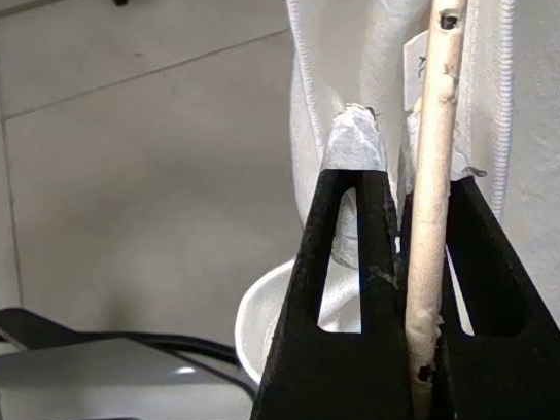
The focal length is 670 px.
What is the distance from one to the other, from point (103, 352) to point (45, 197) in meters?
0.52

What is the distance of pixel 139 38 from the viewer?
1.25 metres

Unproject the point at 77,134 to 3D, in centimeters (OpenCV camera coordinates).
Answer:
(-34.2, -13.1, 116.6)

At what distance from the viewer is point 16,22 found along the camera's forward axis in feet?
4.39

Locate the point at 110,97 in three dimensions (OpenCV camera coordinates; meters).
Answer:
(-0.295, -0.200, 1.194)

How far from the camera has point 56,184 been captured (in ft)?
3.68

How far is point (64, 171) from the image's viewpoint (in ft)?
3.72

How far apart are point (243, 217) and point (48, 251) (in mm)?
304

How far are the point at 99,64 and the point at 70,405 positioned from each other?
77.1 cm

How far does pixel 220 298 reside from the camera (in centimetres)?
96.8

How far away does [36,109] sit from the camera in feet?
3.98

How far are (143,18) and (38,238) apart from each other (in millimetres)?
470

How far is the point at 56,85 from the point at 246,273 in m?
0.54

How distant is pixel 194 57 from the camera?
1202 millimetres

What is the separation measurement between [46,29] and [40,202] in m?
0.40

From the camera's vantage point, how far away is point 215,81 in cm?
116.4

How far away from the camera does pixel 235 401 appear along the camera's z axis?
1.954 ft

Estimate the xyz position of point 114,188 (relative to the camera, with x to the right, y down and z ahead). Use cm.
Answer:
(-26.1, -3.6, 109.7)
